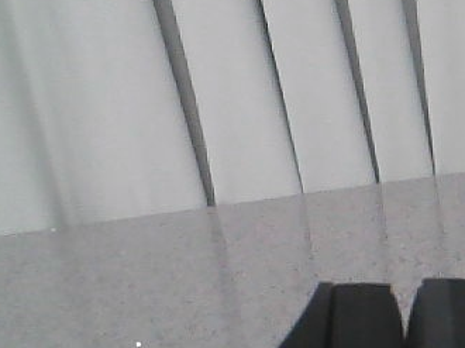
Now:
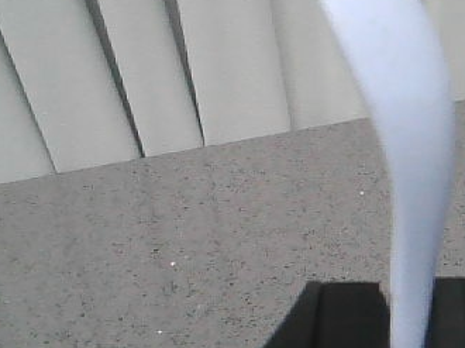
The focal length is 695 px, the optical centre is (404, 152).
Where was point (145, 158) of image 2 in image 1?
[381, 184]
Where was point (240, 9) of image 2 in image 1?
out of view
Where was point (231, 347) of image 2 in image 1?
hidden
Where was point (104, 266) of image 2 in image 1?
[338, 248]
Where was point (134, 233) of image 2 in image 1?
[367, 228]
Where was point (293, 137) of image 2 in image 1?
out of view
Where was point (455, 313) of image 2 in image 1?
on the gripper
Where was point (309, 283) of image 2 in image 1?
on the gripper
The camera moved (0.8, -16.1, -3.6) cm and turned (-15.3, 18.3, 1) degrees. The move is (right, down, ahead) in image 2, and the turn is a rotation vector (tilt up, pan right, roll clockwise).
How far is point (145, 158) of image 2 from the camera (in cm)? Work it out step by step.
Match in image 1: (381, 184)
Lens distortion: small
With the camera's turn undone = (381, 184) rotated by (15.3, -18.3, -1) degrees = (142, -7)
Disparity in y = -7 - 158 = -165 px
Pixels from centre = -7 - 152 = -159 px
Depth = (focal length * move down - pixels from centre * move ahead) / disparity = (695 * (-16.1) - (-159) * (-3.6)) / (-165) = (-11189.5 - 572.4) / (-165) = -11761.9 / (-165) = 71.3 cm
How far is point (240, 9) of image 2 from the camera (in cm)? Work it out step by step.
Match in image 1: out of view, so can't triangulate
Depth ~ 67.0 cm
